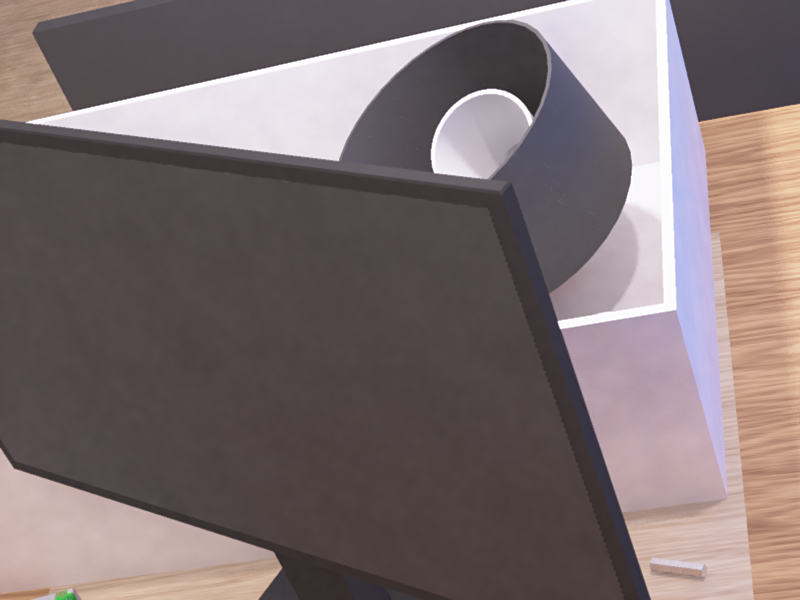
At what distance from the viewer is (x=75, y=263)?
85.2 cm

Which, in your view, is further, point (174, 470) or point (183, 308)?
point (174, 470)

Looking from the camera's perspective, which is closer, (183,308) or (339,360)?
(339,360)

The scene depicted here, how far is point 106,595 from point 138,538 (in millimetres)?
58

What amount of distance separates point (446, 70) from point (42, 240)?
1.630 ft

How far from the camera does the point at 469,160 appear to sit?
4.053ft

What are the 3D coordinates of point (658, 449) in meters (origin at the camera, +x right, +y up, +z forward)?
(0.168, -0.097, 1.039)

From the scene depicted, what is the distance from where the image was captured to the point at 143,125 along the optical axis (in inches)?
55.15

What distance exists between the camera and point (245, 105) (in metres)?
1.375

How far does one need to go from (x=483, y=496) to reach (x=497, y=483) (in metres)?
0.018

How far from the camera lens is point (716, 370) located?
1136mm

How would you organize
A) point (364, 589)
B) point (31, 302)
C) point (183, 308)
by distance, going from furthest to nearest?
point (364, 589) > point (31, 302) > point (183, 308)

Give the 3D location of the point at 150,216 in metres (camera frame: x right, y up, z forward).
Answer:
(-0.122, 0.041, 0.777)

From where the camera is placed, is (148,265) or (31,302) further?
(31,302)

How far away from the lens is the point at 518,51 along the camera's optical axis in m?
1.235

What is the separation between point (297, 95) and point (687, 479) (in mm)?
508

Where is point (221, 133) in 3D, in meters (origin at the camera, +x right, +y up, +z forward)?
(-0.156, 0.146, 1.397)

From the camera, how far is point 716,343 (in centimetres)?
117.0

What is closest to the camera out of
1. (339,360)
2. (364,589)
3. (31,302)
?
(339,360)

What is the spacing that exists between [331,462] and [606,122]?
45.1 centimetres

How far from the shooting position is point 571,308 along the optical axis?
4.120 ft

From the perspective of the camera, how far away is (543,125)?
1116 millimetres

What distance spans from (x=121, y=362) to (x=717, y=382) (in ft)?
1.458
